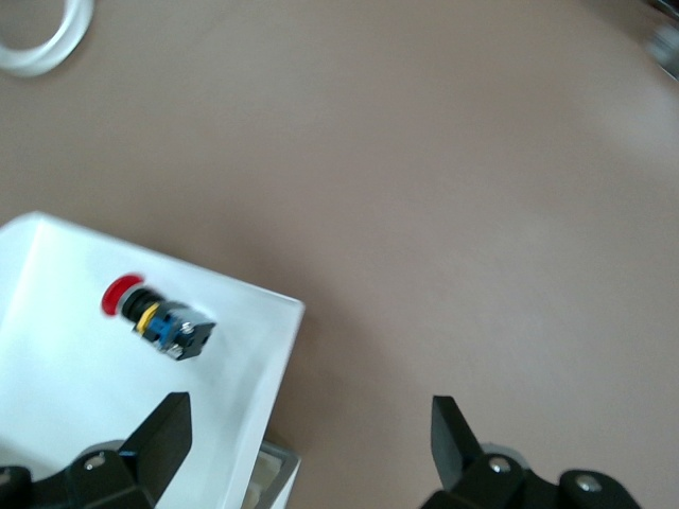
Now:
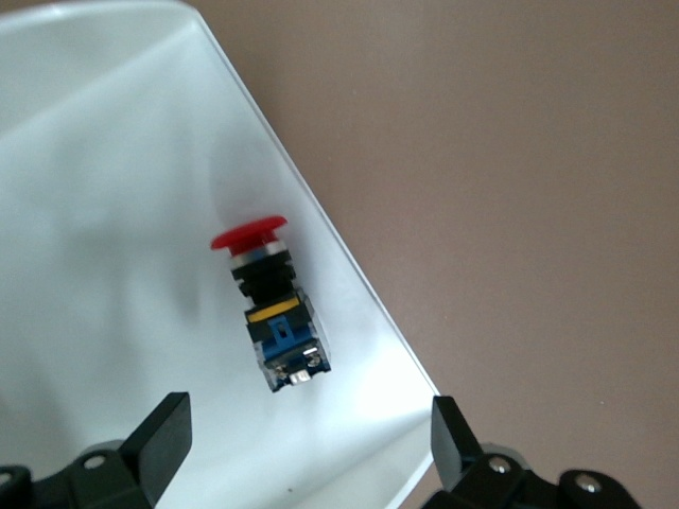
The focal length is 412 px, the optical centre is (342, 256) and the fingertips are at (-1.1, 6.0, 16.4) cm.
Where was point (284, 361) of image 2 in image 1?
[171, 341]
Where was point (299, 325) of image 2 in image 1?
[165, 316]
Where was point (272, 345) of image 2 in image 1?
[159, 337]
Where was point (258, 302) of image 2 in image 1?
[137, 321]
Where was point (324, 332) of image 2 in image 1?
[201, 314]
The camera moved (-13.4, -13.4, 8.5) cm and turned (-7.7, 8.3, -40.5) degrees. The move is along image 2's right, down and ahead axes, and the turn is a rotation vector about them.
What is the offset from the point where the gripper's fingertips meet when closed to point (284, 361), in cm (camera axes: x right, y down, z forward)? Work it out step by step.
Match in image 1: (171, 341)
Lens distortion: small
With the camera's turn undone = (171, 341) rotated by (7.7, -8.3, 40.5) degrees = (104, 131)
Parallax in y = 131 - 361 = -230 px
Pixels from centre = 131 - 256 = -125 px
Depth = (focal length · move down - pixels from centre · move ahead) / parallax = (412 · (-13.4) - (-125) · 8.5) / (-230) = (-5520.8 - (-1062.5)) / (-230) = -4458.3 / (-230) = 19.4 cm
Right of the camera = (x - centre x) · depth / focal length = (284 - 342) · 19.4 / 412 = -2.7 cm
Down from the camera = (y - centre y) · depth / focal length = (361 - 256) · 19.4 / 412 = 4.9 cm
From the fingertips = (right, down, depth) - fingertips = (-2.7, 4.9, 19.4) - (-1.1, 6.0, 16.4) = (-1.6, -1.1, 3.0) cm
Between the fingers? no
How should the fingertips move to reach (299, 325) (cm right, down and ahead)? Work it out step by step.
Match in image 1: (165, 316)
Lens distortion: small
With the camera's turn undone = (165, 316) rotated by (7.7, -8.3, 40.5) degrees = (115, 105)
Parallax in y = 105 - 325 = -220 px
Pixels from centre = 105 - 256 = -151 px
Depth = (focal length · move down - pixels from centre · move ahead) / parallax = (412 · (-13.4) - (-151) · 8.5) / (-220) = (-5520.8 - (-1283.5)) / (-220) = -4237.3 / (-220) = 19.3 cm
Right of the camera = (x - centre x) · depth / focal length = (299 - 342) · 19.3 / 412 = -2.0 cm
Down from the camera = (y - centre y) · depth / focal length = (325 - 256) · 19.3 / 412 = 3.2 cm
From the fingertips = (right, down, depth) - fingertips = (-2.0, 3.2, 19.3) - (-1.1, 6.0, 16.4) = (-0.9, -2.8, 2.9) cm
Between the fingers? no
